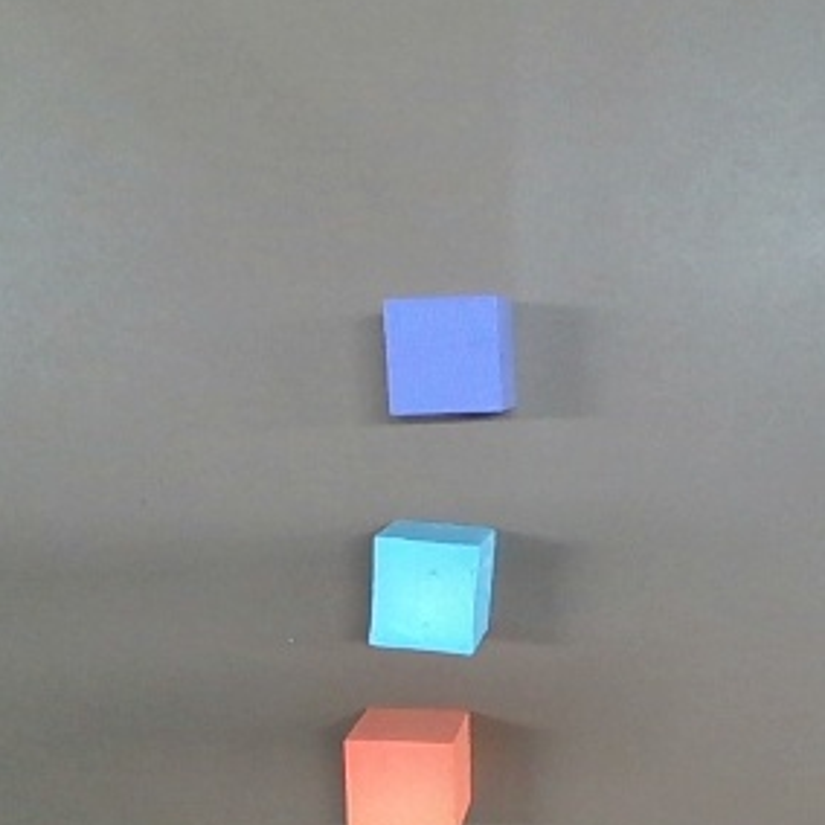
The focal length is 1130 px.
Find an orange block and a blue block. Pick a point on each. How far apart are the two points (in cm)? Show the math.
Orange block: at (408, 756), depth ≈ 62.3 cm
Blue block: at (431, 567), depth ≈ 60.5 cm
Offset in the image plane ≈ 10.6 cm
Depth offset = 62.3 − 60.5 = 1.8 cm
Straight-line distance = √(offset in the image plane² + depth offset²) = √(10.6² + 1.8²) = 10.8 cm
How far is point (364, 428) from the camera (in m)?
0.651
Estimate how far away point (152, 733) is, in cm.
69.7
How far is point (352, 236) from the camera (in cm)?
63.1
